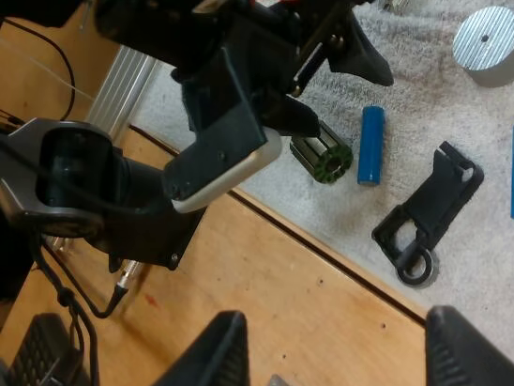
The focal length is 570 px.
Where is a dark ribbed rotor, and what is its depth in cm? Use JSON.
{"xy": [321, 158], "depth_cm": 46.7}
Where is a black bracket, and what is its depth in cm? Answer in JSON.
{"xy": [428, 214], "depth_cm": 41.4}
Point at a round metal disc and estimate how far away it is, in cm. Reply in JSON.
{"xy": [492, 39], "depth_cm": 40.4}
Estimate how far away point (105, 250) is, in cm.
55.3
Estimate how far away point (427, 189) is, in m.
0.422
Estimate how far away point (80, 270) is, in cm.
71.6
